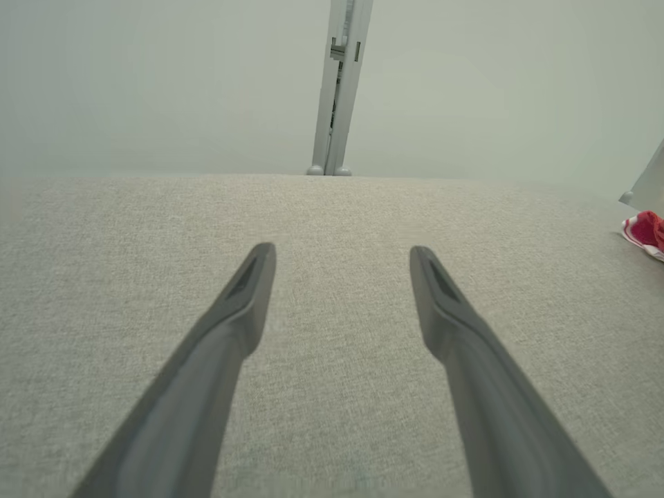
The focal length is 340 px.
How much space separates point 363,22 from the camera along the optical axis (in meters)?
0.620

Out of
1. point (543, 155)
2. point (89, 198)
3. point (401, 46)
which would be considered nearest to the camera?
point (89, 198)

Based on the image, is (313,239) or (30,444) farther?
(313,239)

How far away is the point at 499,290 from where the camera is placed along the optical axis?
26.6 cm

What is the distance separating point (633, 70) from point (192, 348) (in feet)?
3.902

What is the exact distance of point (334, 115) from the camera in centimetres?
72.1

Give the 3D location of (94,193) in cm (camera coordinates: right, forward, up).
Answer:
(-21.7, 30.2, 5.1)

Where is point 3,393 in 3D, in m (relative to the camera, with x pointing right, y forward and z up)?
(-0.152, 0.151, -0.068)

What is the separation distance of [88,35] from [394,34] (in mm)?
545

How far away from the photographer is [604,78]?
80.4 centimetres

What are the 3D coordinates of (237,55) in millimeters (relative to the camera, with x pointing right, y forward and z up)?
(-173, 602, 356)

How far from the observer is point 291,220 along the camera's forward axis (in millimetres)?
304

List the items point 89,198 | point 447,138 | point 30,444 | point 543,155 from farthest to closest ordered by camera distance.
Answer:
point 543,155 > point 447,138 > point 89,198 > point 30,444

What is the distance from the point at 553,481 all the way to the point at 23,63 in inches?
31.55

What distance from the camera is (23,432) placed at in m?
0.140

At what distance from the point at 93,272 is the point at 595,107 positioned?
44.23 inches

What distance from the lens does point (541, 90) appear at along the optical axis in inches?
30.96

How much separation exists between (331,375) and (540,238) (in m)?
0.290

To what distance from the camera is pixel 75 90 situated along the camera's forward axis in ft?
1.859

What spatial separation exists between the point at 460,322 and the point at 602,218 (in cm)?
49.5

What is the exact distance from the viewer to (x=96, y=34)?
52.9 centimetres

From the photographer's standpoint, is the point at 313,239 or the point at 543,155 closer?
the point at 313,239
